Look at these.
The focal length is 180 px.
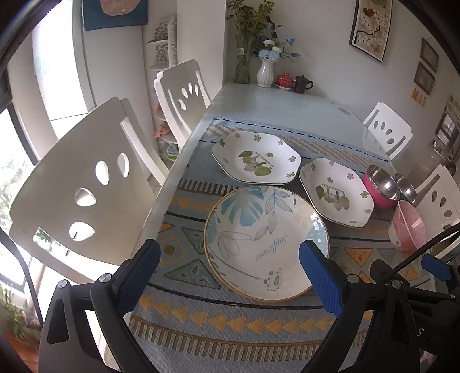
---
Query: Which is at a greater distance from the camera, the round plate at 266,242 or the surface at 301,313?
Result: round plate at 266,242
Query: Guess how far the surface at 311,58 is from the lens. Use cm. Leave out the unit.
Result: 66.6
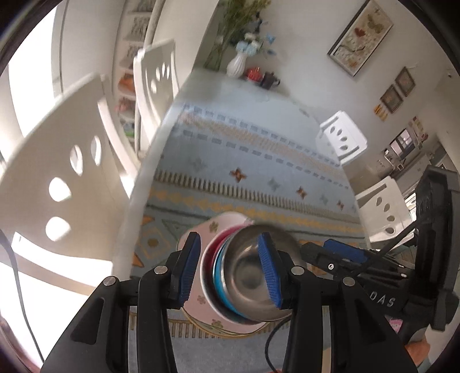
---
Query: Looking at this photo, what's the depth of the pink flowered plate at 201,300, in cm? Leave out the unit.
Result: 19.6
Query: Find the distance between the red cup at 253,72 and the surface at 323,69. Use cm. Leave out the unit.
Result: 46.2
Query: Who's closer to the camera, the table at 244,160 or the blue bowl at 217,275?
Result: blue bowl
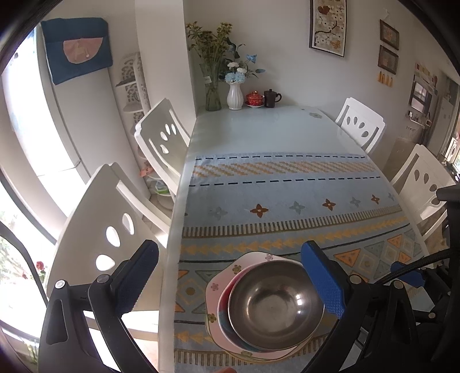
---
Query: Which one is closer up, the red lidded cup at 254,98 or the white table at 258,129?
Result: white table
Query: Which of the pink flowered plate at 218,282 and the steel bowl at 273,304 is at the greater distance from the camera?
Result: pink flowered plate
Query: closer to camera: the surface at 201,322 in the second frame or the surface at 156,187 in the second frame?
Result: surface at 201,322 in the second frame
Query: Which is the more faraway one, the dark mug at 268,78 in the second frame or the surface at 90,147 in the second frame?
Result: dark mug at 268,78 in the second frame
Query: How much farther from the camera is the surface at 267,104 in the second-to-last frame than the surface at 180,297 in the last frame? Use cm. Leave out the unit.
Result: 44.5
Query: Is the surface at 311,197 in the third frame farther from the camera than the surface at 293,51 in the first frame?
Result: Nope
